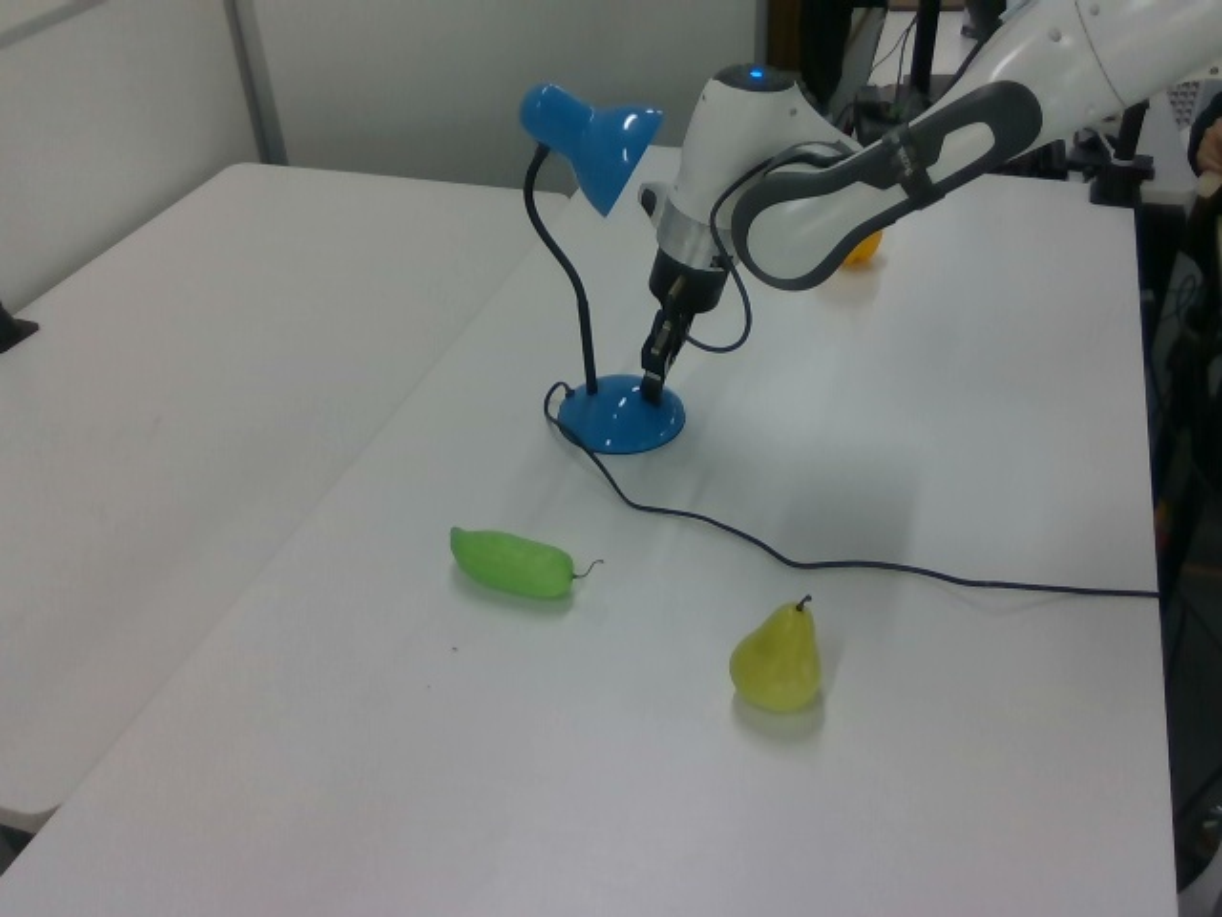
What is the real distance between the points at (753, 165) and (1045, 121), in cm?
25.0
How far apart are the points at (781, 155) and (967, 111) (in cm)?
19.0
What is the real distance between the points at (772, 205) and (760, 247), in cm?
3.5
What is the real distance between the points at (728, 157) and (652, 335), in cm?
22.2
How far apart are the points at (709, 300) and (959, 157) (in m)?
0.304
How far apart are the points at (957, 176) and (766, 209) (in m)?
0.150
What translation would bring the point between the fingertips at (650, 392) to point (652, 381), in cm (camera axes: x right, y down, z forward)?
0.1, -1.0, -2.6
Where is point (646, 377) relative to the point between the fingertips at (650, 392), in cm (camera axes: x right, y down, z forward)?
-0.5, -1.4, -2.7
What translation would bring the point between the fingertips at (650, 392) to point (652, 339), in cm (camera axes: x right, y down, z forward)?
0.0, -5.1, -5.9
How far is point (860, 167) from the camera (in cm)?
91.8
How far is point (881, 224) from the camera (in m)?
0.935
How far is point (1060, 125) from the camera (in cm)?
89.0
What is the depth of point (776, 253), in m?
0.958
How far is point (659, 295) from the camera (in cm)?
113.5
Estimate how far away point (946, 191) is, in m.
0.911
